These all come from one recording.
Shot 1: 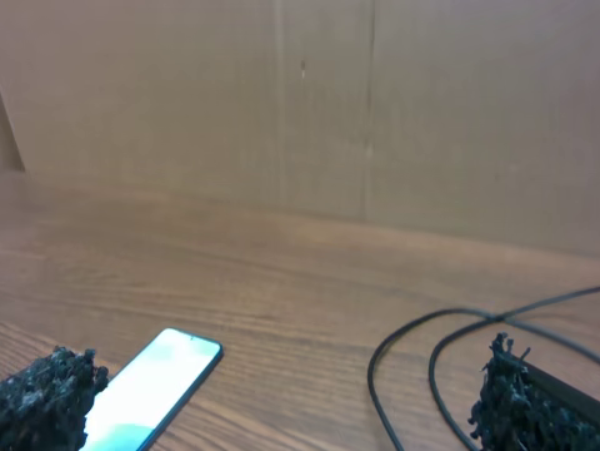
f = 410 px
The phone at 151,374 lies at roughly 37.1 cm from the camera.
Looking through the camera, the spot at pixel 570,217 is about 53.0 cm away.
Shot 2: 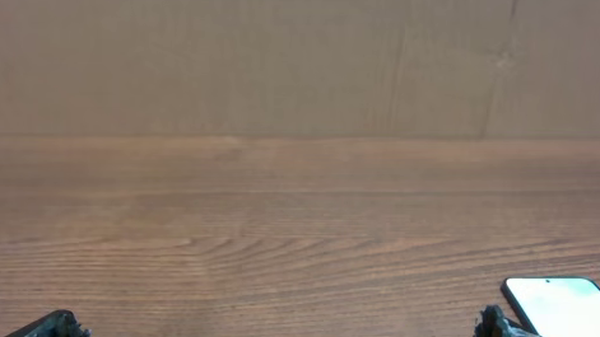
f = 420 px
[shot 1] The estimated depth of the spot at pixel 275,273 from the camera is 52.7 cm.
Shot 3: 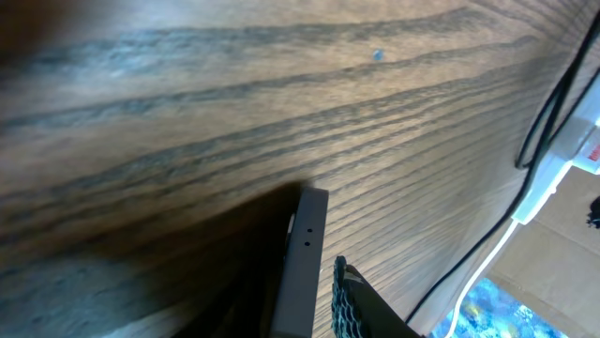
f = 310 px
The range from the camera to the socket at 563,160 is 36.5 cm.
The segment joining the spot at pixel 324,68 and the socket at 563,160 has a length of 42.7 cm.
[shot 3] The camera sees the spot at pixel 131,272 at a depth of 6.8 cm.
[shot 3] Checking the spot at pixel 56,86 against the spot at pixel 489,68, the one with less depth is the spot at pixel 56,86.
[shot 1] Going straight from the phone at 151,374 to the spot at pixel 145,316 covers 10.4 cm.
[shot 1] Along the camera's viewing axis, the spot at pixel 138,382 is 36.5 cm out.
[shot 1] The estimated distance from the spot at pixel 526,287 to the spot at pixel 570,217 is 12.8 cm.
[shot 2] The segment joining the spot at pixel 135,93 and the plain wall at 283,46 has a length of 22.5 cm.
